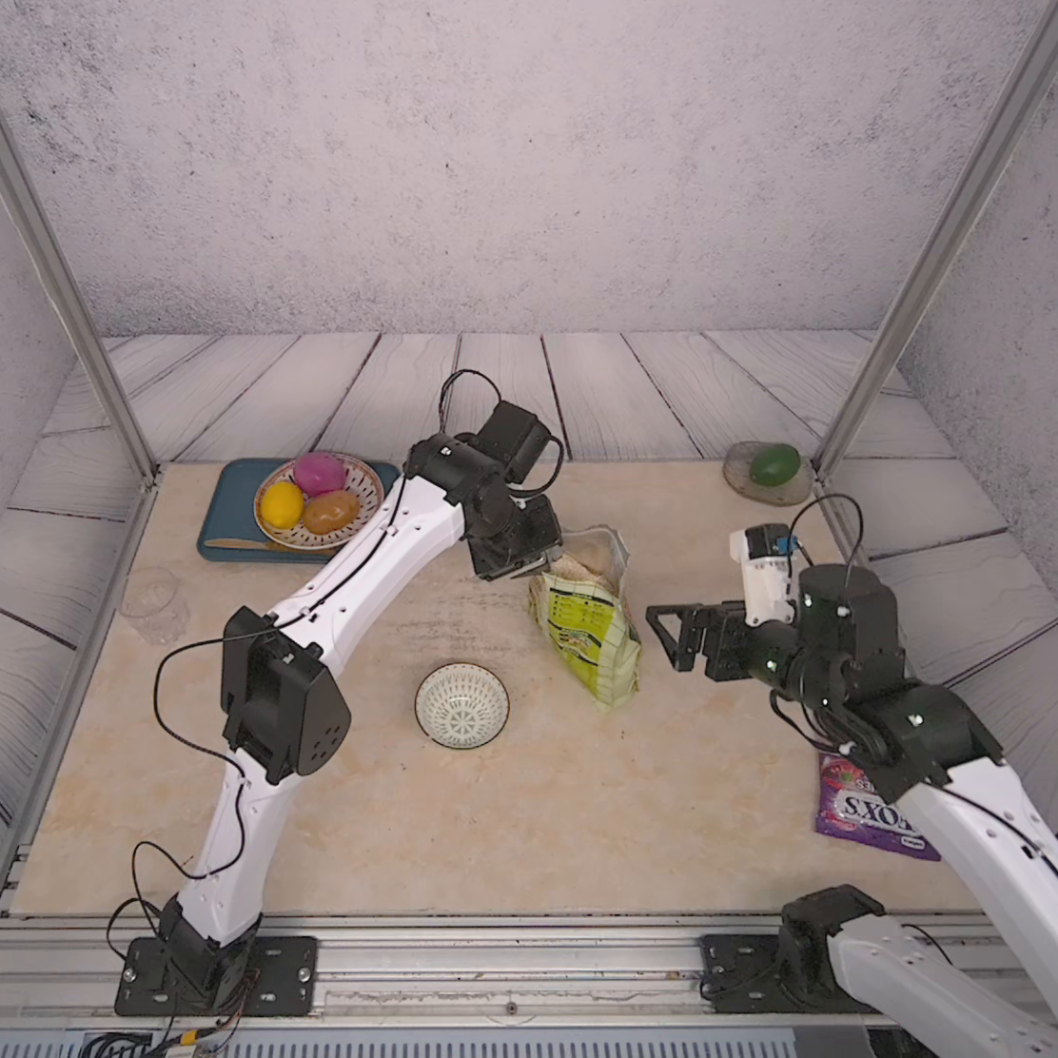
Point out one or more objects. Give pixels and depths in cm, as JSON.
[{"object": "white patterned breakfast bowl", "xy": [460, 705], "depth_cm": 94.0}, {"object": "teal tray", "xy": [229, 513], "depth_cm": 116.0}, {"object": "yellow lemon", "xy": [282, 503], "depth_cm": 111.2}, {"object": "green avocado", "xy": [775, 464], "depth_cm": 118.1}, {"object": "pink fruit", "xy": [322, 471], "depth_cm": 113.5}, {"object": "wooden spoon", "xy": [215, 541], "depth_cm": 112.9}]
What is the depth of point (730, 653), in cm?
65.9
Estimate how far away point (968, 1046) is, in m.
0.51
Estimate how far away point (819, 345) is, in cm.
109.9
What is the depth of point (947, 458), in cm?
98.1
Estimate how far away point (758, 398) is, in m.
1.18
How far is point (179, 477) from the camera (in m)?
1.25
